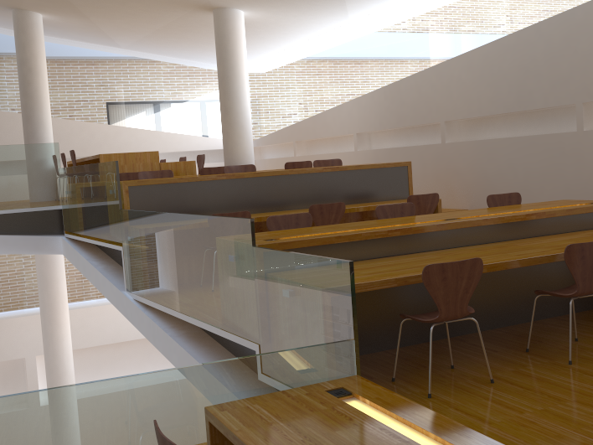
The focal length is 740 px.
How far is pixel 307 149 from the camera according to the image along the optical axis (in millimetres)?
12936

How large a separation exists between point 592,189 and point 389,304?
3.05 meters

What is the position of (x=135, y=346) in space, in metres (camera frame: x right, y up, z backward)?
(-3.13, -2.41, -14.58)

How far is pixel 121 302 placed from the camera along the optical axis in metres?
7.08

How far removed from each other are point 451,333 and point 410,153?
15.9 feet

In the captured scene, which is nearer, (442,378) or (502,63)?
(442,378)

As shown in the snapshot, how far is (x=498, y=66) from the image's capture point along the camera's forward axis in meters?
7.87

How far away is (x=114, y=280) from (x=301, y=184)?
83.2 inches

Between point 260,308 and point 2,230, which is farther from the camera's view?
point 2,230

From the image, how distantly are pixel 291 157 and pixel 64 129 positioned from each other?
412cm

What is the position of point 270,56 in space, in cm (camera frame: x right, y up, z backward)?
(-47, 303, -1356)

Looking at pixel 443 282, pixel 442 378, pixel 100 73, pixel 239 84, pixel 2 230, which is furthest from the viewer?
pixel 100 73

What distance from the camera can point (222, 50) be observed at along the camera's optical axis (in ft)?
33.7

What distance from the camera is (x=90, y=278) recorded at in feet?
26.6

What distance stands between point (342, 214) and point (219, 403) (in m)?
3.98

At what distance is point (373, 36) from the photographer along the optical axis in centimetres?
1039

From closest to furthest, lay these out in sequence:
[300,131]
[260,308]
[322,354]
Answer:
[322,354] < [260,308] < [300,131]

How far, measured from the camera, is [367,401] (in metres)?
3.17

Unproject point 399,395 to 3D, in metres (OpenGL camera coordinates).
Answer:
(0.44, -0.74, -3.19)

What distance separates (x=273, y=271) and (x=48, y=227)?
5947 millimetres

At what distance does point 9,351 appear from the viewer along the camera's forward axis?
13.2 m

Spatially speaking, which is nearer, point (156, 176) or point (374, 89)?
point (156, 176)

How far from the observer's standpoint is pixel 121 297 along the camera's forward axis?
706 centimetres
